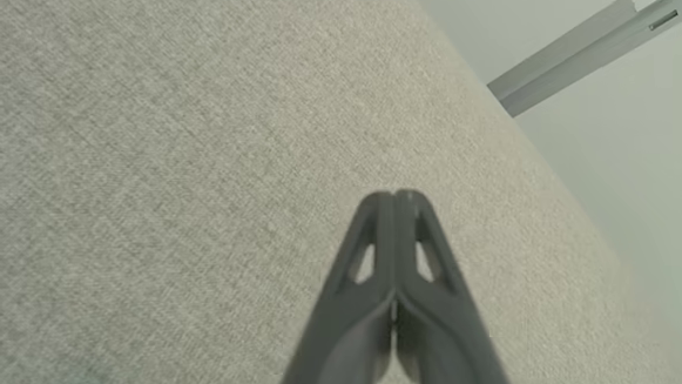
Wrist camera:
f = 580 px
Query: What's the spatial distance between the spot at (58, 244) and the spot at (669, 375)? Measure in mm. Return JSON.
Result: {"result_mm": 441}
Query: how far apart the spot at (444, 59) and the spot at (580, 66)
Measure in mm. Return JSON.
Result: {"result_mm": 412}
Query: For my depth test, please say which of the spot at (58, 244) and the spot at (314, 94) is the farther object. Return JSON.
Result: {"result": "spot at (314, 94)"}
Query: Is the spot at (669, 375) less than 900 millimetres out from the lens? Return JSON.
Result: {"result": true}
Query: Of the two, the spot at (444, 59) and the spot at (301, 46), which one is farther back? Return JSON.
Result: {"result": "spot at (444, 59)"}
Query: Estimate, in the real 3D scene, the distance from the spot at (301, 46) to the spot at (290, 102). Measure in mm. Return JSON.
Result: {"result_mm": 38}
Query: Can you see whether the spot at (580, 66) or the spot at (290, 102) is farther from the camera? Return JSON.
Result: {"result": "spot at (580, 66)"}
